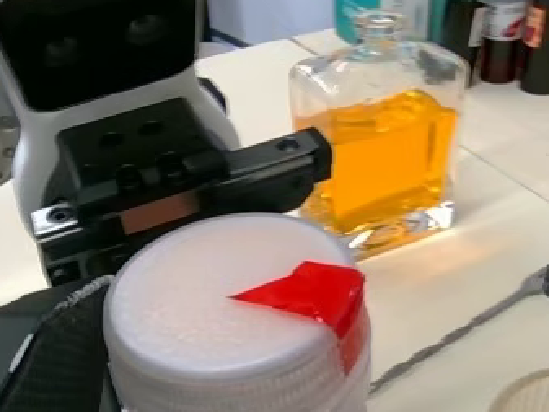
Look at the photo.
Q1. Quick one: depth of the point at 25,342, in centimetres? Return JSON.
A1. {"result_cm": 6.9}

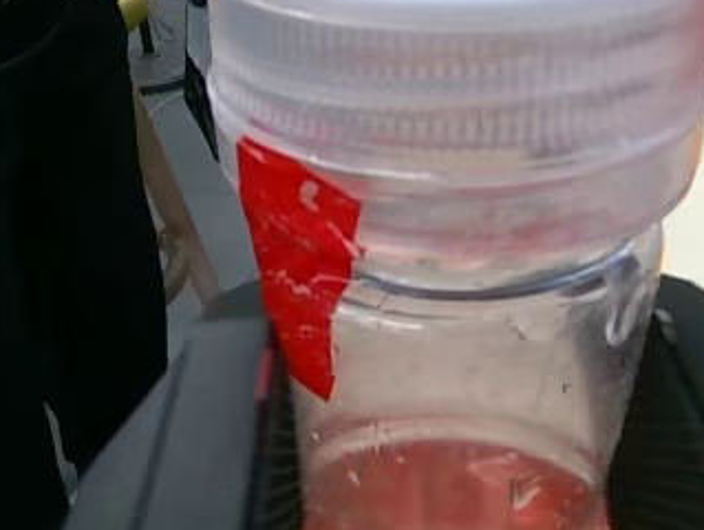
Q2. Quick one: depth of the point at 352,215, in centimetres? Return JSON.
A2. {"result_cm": 6.0}

